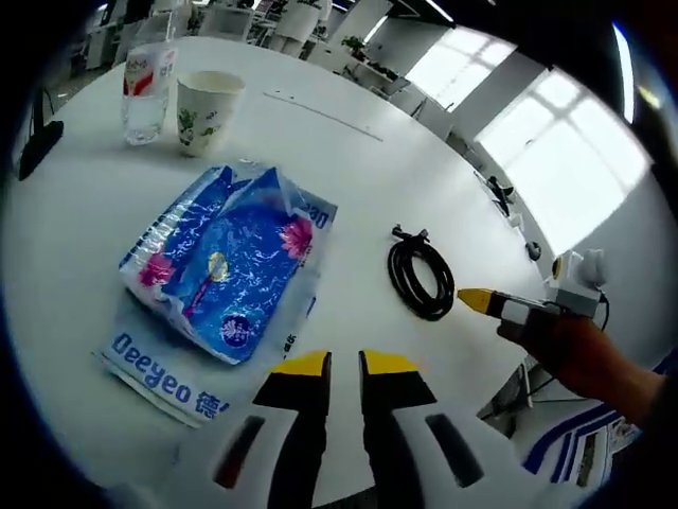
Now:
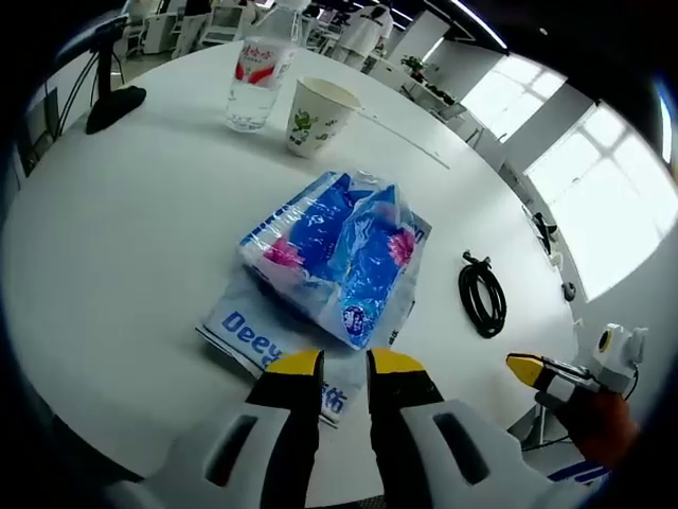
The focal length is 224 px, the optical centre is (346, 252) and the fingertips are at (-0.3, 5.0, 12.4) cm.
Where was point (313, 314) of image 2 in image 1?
[181, 330]
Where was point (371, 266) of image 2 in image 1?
[258, 264]
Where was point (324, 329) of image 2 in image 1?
[197, 344]
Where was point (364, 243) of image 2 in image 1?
[246, 240]
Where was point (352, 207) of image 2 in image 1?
[227, 202]
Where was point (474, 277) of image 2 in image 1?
[407, 255]
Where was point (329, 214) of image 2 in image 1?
[207, 215]
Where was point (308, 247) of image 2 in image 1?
[183, 256]
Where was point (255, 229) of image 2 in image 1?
[133, 247]
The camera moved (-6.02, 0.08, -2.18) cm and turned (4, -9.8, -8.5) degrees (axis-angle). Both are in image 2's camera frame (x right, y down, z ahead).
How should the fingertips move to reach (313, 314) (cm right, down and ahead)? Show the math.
Same point in image 1: (181, 330)
Lens distortion: too large to triangulate
Depth by eye: about 12.5 cm
Right of the camera: about -1.9 cm
Down from the camera: about 3.6 cm
From the fingertips = (right, down, depth) - fingertips = (-1.9, 3.6, 12.5) - (-0.3, 5.0, 12.4) = (-1.6, -1.4, 0.1) cm
Would closing now pinch that exact spot? maybe
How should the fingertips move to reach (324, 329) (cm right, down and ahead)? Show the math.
Same point in image 1: (197, 344)
Lens distortion: too large to triangulate
Depth by eye: about 13.0 cm
Right of the camera = (x - centre x) * depth / focal length = (324 - 346) * 13.0 / 224 = -1.3 cm
Down from the camera = (y - centre y) * depth / focal length = (329 - 252) * 13.0 / 224 = 4.5 cm
From the fingertips = (right, down, depth) - fingertips = (-1.3, 4.5, 13.0) - (-0.3, 5.0, 12.4) = (-1.0, -0.5, 0.6) cm
Would closing now pinch that exact spot? maybe
